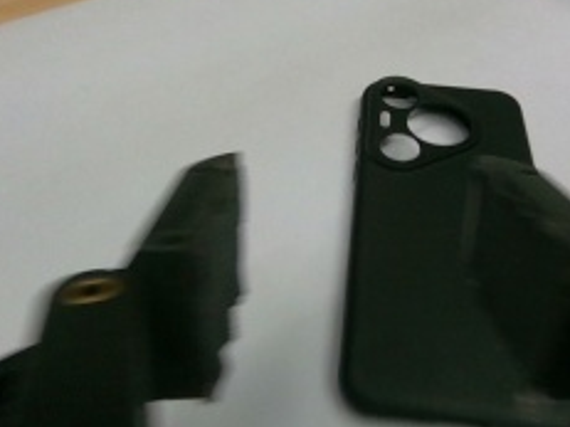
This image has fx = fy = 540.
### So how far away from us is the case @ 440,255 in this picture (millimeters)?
Roughly 198 millimeters from the viewpoint.

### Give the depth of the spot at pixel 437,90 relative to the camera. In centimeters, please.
The depth is 25.9 centimeters.

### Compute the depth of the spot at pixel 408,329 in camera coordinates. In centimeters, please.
Close to 17.9 centimeters.

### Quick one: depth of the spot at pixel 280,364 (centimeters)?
I'd say 18.4 centimeters.

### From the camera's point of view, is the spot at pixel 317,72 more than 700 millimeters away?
no

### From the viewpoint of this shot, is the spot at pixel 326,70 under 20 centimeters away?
no

